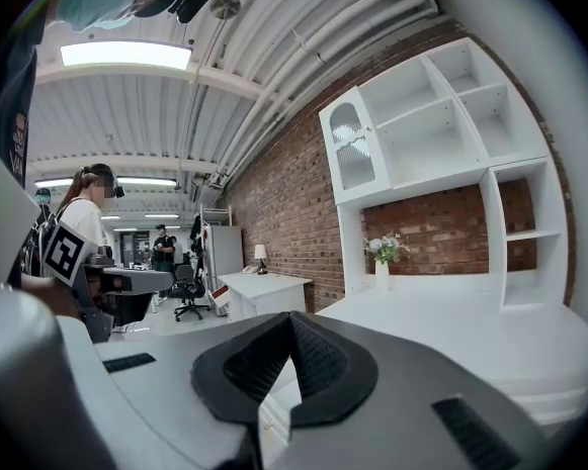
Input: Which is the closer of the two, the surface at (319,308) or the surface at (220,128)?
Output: the surface at (319,308)
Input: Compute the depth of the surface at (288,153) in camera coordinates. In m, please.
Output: around 1.66m
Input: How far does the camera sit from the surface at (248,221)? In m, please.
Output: around 2.52m
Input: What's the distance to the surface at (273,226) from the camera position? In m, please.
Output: around 1.92m
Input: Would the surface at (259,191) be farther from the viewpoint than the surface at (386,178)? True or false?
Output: true
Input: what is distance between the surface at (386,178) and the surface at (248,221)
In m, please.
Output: around 2.25m
